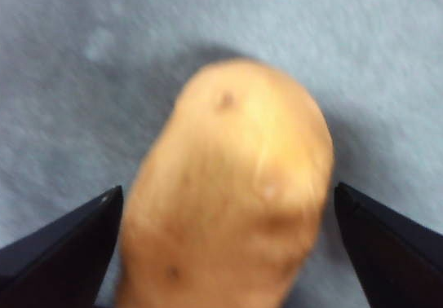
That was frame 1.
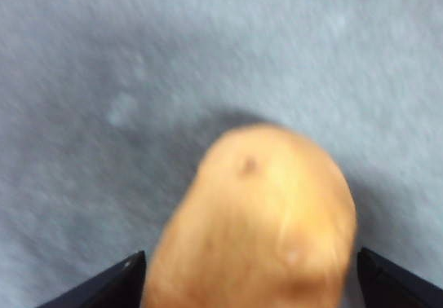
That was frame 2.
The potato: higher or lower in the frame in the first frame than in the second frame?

Higher.

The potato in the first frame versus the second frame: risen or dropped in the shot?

Risen.

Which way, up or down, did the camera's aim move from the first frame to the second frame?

Up.

